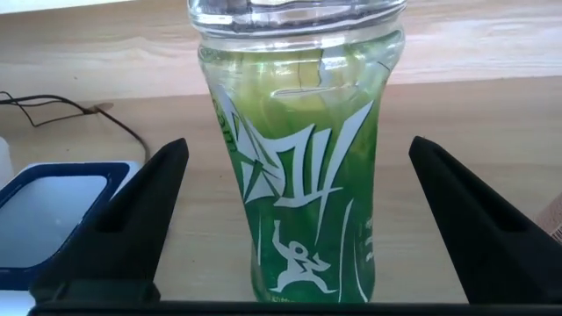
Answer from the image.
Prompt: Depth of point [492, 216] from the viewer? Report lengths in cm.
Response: 8.1 centimetres

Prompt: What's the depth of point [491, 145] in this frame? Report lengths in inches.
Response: 10.9 inches

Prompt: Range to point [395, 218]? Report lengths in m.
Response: 0.207 metres

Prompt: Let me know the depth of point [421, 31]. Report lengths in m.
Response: 0.384 metres

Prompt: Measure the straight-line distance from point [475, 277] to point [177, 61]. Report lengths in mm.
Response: 442 millimetres

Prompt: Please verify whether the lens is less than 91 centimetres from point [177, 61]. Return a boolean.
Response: true

